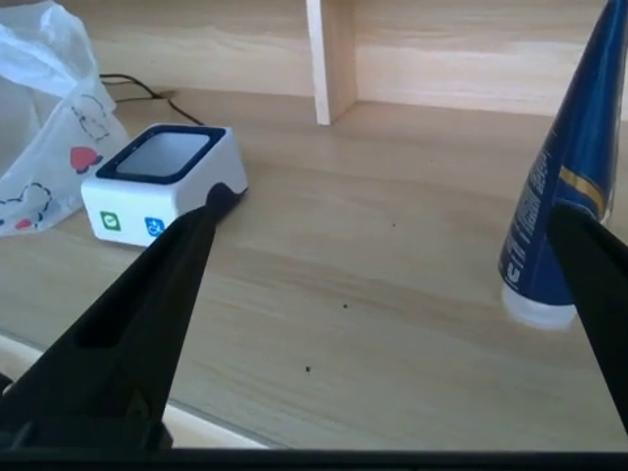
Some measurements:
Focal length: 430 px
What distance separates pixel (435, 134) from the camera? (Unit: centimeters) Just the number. 51.1
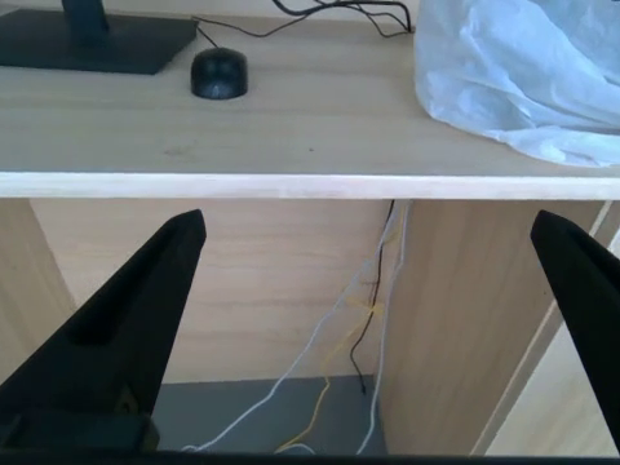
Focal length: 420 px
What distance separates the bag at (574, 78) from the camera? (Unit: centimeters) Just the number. 28.3
